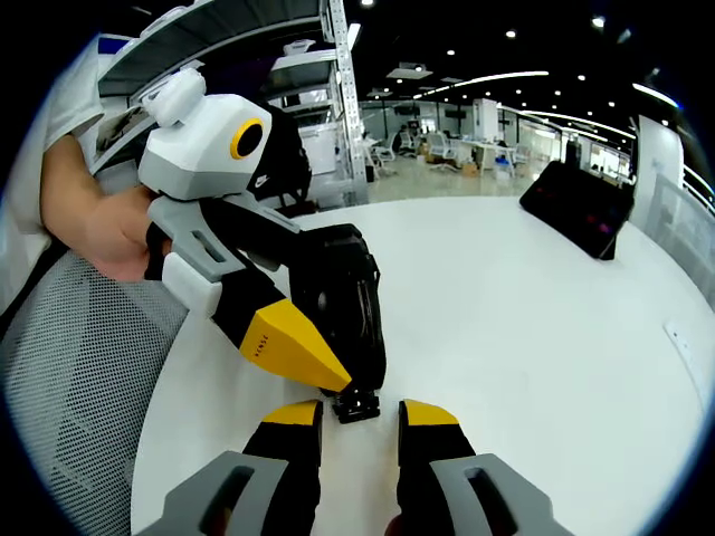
Q1. Looking at this photo, what's the depth of the surface at column 397, row 150, in cm? Tell me briefly.
A1. The depth is 441.4 cm.

Q2. From where this photo was taken, how far away is the case at column 341, row 290, in cm? Tell me briefly.
A2. Close to 12.3 cm.

Q3. does the camera sit more than 7 cm from the small black end hook at column 358, row 403
Reply YES or NO.
A3. YES

